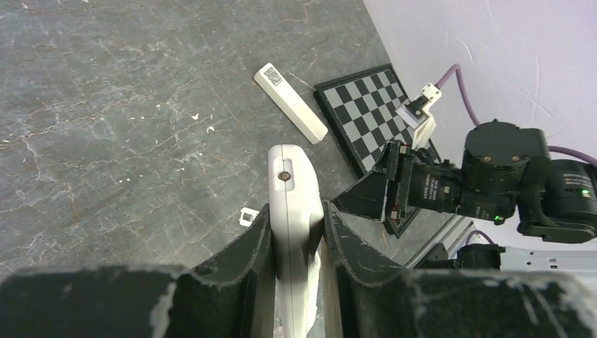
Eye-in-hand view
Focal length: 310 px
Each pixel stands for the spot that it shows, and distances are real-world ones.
Prompt: Now find how far pixel (393, 53) is from pixel (134, 215).
Response: Around 29.8 inches, point to point.

Prompt: Need depth of pixel (393, 53) from the camera.
Response: Roughly 32.6 inches from the viewpoint.

Prompt: Where along the depth axis is pixel (564, 239), counting from the camera?
Response: Close to 12.0 inches.

Prompt: Need depth of pixel (376, 105) from the camera.
Response: Roughly 25.7 inches from the viewpoint.

Prompt: Measure pixel (376, 105) to pixel (384, 89), straight line.
Response: 2.8 inches or so.

Prompt: Guess how far pixel (327, 151) is from the lens.
Response: The camera is 21.2 inches from pixel (327, 151).

